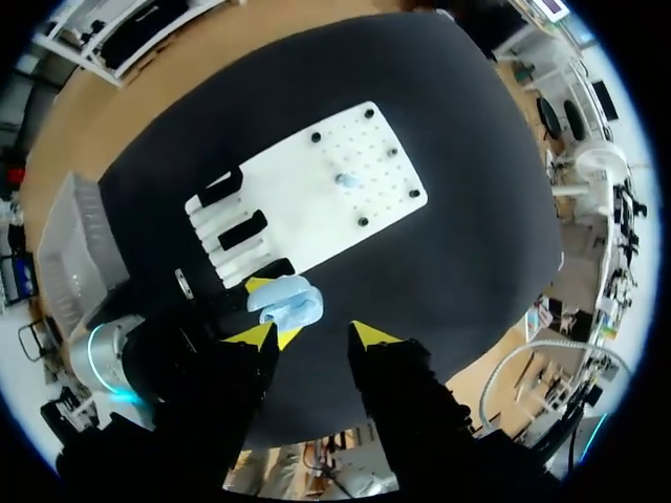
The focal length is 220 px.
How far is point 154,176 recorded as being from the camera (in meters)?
0.26

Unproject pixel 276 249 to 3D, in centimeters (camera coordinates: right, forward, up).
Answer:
(-5.7, 27.4, -0.6)

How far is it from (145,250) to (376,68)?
1.509 ft

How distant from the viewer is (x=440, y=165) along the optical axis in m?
0.27

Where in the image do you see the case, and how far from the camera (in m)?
(284, 302), 0.156 m

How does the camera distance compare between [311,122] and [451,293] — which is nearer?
[311,122]

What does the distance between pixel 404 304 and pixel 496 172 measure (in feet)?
0.91

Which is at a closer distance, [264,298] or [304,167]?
[264,298]

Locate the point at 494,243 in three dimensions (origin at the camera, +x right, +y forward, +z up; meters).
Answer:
(0.291, 0.292, 0.002)

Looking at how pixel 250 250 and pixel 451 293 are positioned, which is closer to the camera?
pixel 250 250

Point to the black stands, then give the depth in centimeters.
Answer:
(243, 228), 24.6 centimeters

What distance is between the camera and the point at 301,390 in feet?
1.00

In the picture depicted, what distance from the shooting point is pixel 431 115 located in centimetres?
26.5

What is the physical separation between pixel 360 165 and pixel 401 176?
0.187ft

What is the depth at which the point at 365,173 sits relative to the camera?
0.27 metres

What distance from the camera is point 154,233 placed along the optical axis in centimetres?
26.9

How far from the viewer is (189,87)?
0.806ft

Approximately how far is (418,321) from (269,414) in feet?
1.02

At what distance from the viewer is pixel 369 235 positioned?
0.28 meters
